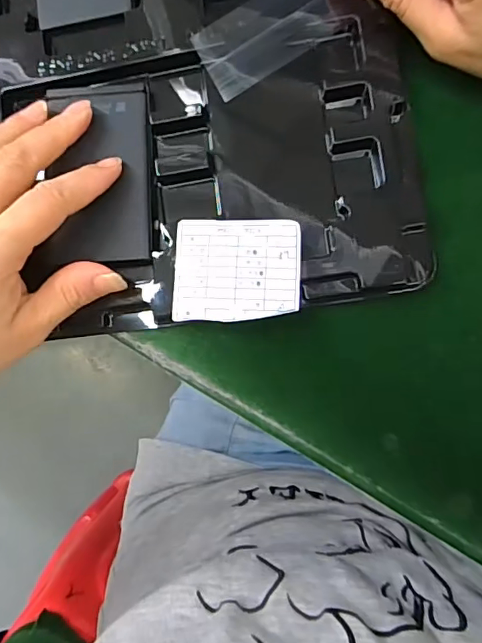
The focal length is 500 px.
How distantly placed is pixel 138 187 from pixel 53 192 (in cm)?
4.7

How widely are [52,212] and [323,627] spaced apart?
22.1cm

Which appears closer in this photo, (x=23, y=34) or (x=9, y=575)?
(x=23, y=34)

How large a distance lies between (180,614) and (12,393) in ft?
2.98

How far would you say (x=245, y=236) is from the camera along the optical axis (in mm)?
241

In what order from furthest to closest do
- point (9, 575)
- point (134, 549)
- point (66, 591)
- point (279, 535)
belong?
point (9, 575) > point (66, 591) > point (134, 549) > point (279, 535)

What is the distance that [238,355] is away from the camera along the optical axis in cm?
25.4

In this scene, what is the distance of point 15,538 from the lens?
3.277 feet

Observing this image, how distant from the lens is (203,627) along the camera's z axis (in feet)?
0.79

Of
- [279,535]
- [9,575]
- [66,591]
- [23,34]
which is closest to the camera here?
[23,34]

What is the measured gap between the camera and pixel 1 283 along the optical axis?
0.680 ft

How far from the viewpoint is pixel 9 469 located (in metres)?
1.02

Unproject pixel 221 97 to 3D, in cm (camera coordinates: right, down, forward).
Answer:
(-1.1, -11.4, 24.9)

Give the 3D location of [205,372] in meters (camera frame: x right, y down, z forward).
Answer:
(-0.019, 0.025, 0.255)

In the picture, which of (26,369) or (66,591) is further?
(26,369)

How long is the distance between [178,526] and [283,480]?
0.09m

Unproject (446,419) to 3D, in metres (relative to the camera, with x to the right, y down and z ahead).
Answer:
(0.096, 0.046, 0.249)

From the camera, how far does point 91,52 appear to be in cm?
25.3

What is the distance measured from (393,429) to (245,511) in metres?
0.16

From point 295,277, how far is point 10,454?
0.99 meters

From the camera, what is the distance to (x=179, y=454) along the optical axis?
0.45 metres

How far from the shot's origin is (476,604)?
262 mm

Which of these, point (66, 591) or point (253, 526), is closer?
point (253, 526)
